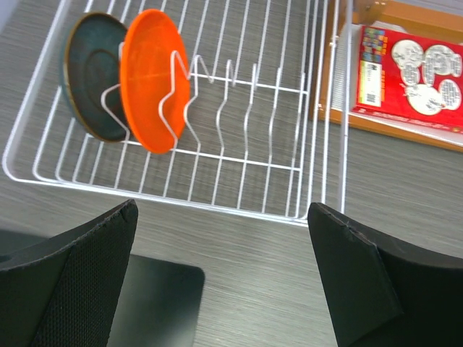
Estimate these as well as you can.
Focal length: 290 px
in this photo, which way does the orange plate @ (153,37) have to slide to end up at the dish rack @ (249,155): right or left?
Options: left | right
right
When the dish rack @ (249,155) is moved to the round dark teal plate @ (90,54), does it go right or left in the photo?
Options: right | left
left
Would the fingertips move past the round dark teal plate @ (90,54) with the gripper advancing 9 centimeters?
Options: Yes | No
No
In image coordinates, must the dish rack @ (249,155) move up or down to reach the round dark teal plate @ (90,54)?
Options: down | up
up
